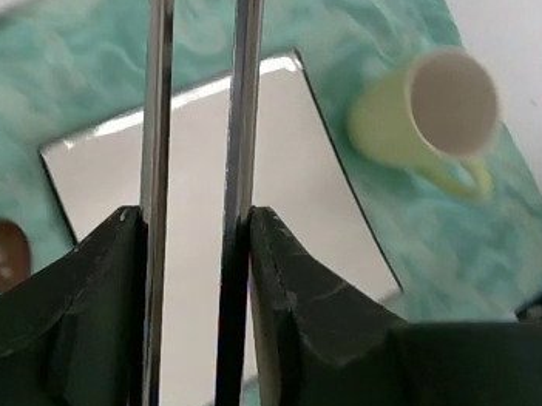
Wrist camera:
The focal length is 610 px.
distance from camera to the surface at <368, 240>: 49.4 centimeters.
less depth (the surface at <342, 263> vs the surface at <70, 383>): The surface at <70, 383>.
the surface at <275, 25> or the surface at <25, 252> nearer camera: The surface at <25, 252>.
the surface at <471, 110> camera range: 45.7 centimeters.
